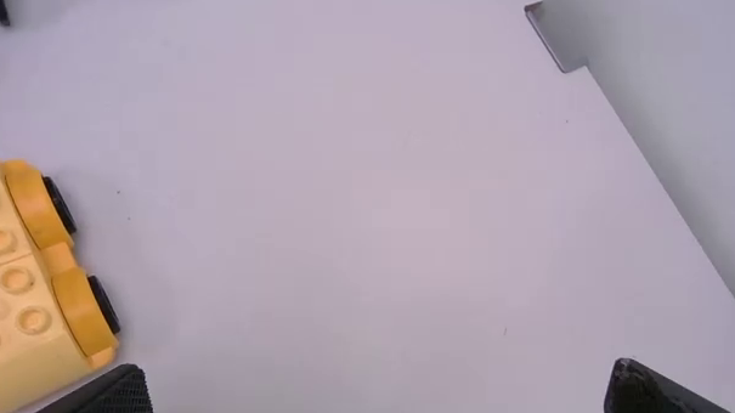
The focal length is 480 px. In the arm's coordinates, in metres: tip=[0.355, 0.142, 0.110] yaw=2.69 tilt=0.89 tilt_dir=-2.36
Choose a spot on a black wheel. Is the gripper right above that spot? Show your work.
Black wheel: at (100, 294)
Going straight down, the gripper lands at: (259, 394)
Offset right in the picture: about -0.072 m
Offset up in the picture: about 0.038 m
Picture right, in the arm's axes = (cos(yaw), sin(yaw)) = (cos(2.69), sin(2.69)) = (-0.900, 0.436)
Picture up, in the arm's axes = (-sin(yaw), cos(yaw)) = (-0.436, -0.900)
Move = offset right * picture right + offset up * picture up = -0.072 * (-0.900, 0.436) + 0.038 * (-0.436, -0.900) = (0.048, -0.066) m
Goal = tip + move = (0.355, 0.142) + (0.048, -0.066) = (0.403, 0.076) m
Length of the move = sqrt(0.048^2 + (-0.066)^2) = 0.082 m
Lined up (within 0.02 m)? 0.082 >= 0.02, so no
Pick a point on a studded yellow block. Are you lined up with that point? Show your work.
Studded yellow block: at (46, 337)
Going straight down, the gripper lands at: (259, 394)
Offset right in the picture: about -0.083 m
Offset up in the picture: about 0.018 m
Picture right, in the arm's axes = (cos(yaw), sin(yaw)) = (cos(2.69), sin(2.69)) = (-0.900, 0.436)
Picture up, in the arm's axes = (-sin(yaw), cos(yaw)) = (-0.436, -0.900)
Move = offset right * picture right + offset up * picture up = -0.083 * (-0.900, 0.436) + 0.018 * (-0.436, -0.900) = (0.067, -0.052) m
Goal = tip + move = (0.355, 0.142) + (0.067, -0.052) = (0.422, 0.090) m
Length of the move = sqrt(0.067^2 + (-0.052)^2) = 0.085 m
Lined up (within 0.02 m)? 0.085 >= 0.02, so no
